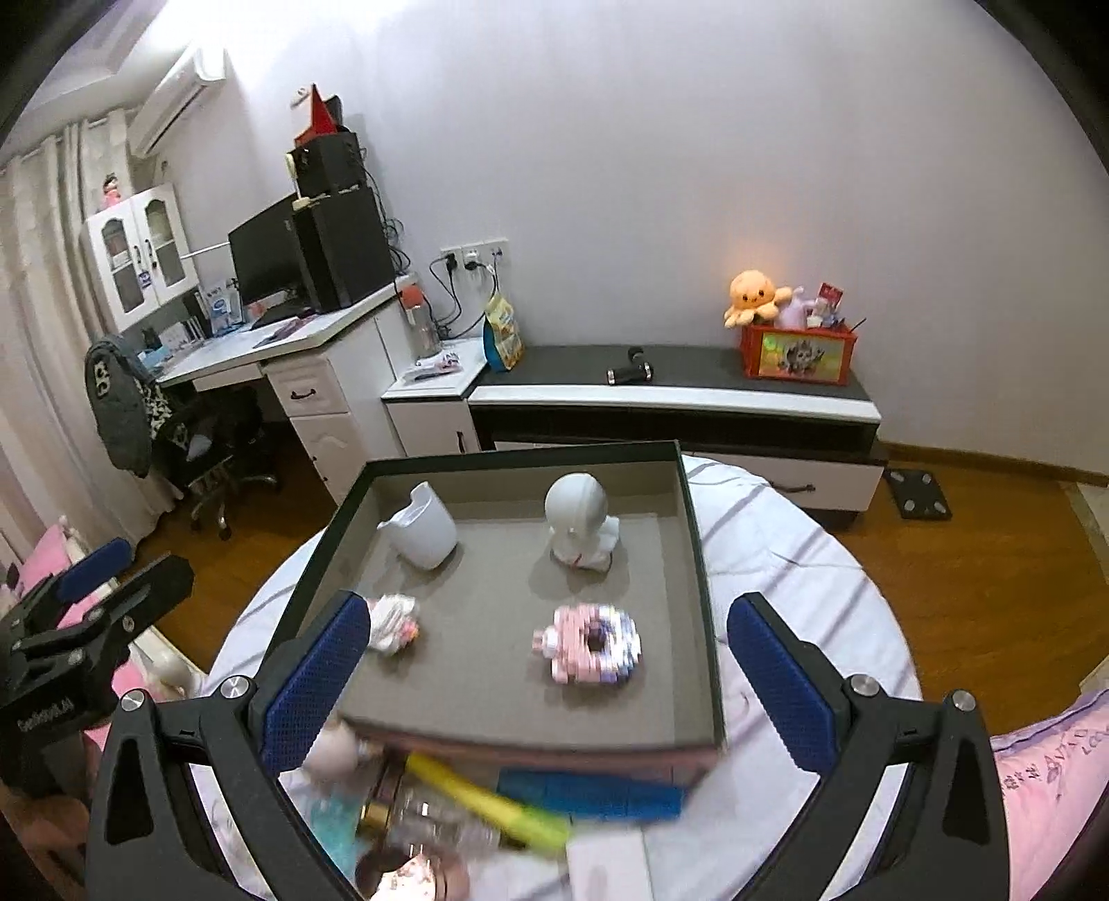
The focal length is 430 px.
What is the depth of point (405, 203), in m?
1.18
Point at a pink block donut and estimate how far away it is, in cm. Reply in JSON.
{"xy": [590, 644], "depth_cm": 24.1}
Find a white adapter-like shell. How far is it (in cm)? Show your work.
Location: (423, 531)
Endpoints: (400, 556), (445, 507)
Size in the image = √((445 − 400)² + (556 − 507)²) = 67 px
True size ≈ 5.2 cm
Depth = focal length × true size ÷ size in the image = 430 × 5.2 ÷ 67 = 33.4 cm
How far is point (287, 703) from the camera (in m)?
0.06
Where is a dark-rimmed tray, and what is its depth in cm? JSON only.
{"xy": [704, 590], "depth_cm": 22.3}
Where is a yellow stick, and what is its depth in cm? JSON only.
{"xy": [484, 804], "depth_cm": 17.3}
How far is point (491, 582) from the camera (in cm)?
31.3
